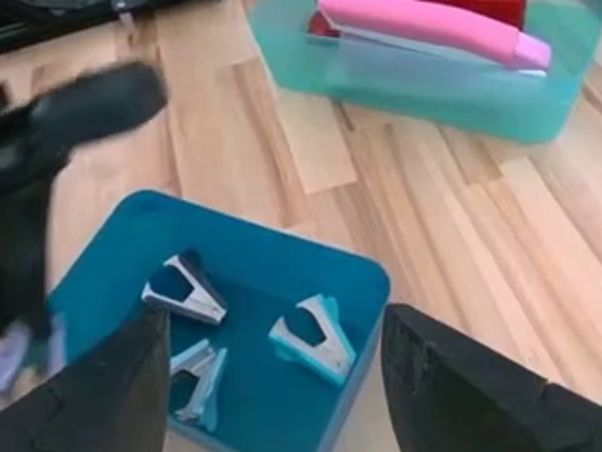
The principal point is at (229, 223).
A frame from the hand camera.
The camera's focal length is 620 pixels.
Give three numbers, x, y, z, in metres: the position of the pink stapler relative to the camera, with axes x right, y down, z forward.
(0.139, -0.147, 0.451)
